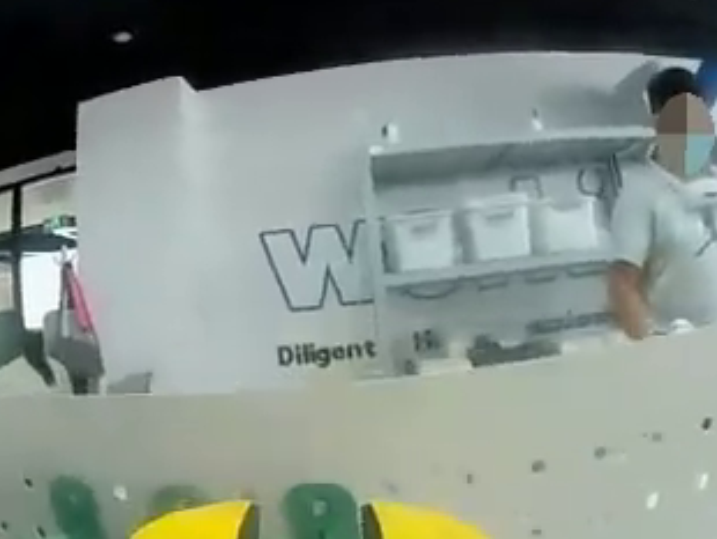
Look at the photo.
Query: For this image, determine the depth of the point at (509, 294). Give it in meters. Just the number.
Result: 2.58
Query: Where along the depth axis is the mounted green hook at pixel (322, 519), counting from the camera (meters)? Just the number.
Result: 0.16
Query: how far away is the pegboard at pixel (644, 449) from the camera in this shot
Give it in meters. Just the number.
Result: 0.15
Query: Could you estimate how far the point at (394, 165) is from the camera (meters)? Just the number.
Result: 2.26
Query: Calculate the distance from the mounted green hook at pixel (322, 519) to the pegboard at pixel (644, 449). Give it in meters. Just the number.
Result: 0.12
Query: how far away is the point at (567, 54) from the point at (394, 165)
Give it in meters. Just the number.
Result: 1.52
